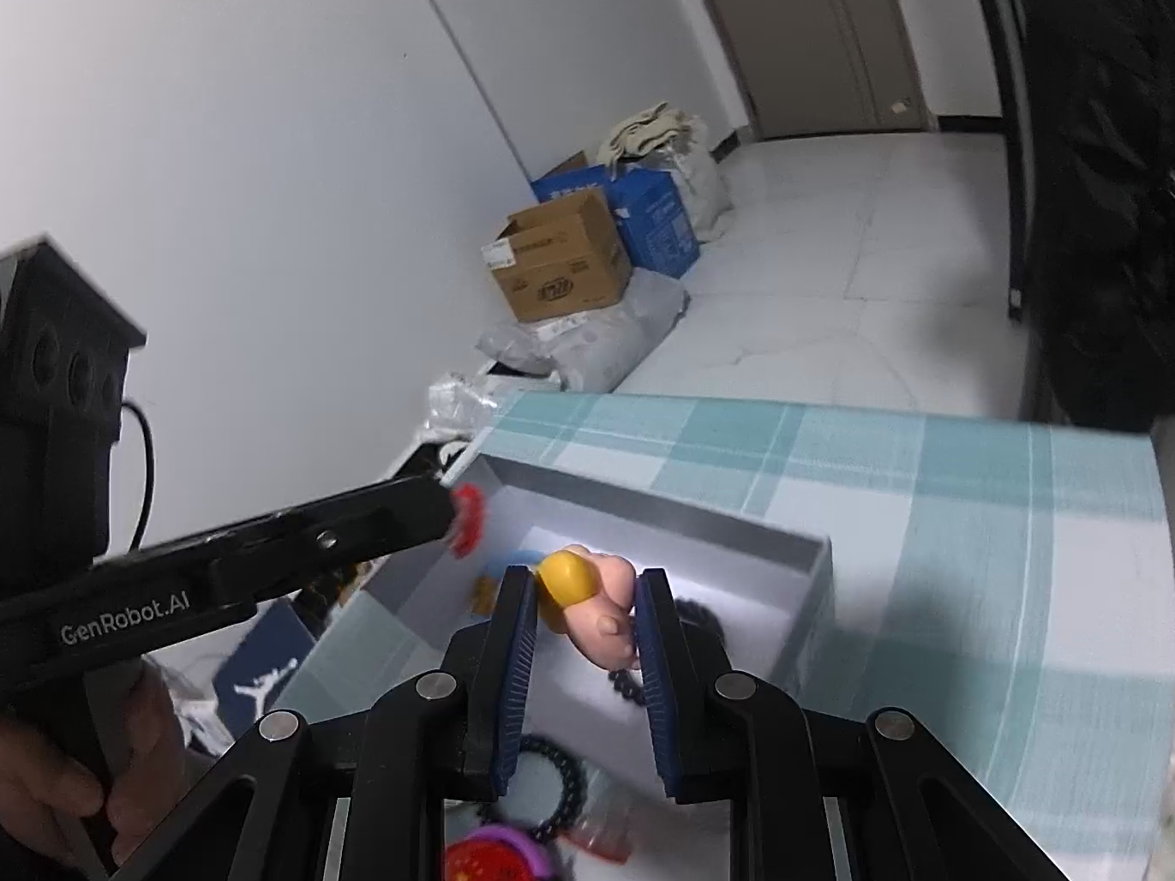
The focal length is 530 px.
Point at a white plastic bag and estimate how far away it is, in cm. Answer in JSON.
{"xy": [594, 351], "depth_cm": 107.2}
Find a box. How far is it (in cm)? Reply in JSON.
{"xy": [560, 259], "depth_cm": 108.4}
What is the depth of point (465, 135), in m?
1.092
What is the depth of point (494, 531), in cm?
28.6
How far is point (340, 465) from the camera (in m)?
1.023
